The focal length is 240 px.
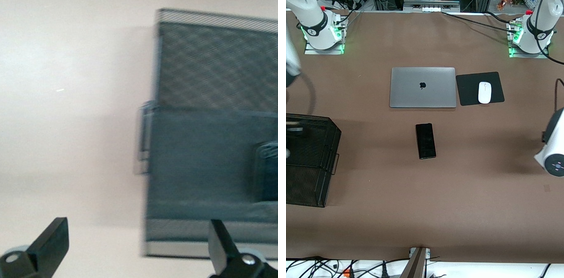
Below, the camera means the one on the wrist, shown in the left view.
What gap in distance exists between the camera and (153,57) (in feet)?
1.359

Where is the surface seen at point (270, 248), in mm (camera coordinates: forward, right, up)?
(329, 189, -158)

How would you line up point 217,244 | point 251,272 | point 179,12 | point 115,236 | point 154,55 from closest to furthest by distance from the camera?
point 251,272, point 217,244, point 179,12, point 154,55, point 115,236

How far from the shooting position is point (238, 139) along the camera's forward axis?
31.3cm

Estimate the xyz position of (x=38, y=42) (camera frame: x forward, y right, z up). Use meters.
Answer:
(0.416, -0.171, 0.164)

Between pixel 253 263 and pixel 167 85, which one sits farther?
pixel 167 85

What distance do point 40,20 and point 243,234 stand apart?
18.97 inches

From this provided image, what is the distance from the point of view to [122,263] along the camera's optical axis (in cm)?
49.3

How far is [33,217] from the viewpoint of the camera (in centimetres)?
47.8

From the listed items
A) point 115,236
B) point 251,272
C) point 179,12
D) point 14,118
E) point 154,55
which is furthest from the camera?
point 115,236

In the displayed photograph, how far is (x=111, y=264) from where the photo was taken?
0.494m

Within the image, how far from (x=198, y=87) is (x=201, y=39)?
0.082 meters

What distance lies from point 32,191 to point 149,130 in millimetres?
292

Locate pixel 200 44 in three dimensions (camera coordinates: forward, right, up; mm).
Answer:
(403, 106, 162)

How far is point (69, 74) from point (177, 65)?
189 mm

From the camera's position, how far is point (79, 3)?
40.2cm

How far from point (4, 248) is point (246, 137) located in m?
0.501

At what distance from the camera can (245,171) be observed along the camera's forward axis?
0.332 metres

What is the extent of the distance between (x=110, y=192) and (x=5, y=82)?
0.272m

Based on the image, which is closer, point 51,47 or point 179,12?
point 179,12

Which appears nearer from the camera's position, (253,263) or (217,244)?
(253,263)

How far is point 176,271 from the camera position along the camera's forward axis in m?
0.494

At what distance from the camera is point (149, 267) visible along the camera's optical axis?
494 millimetres
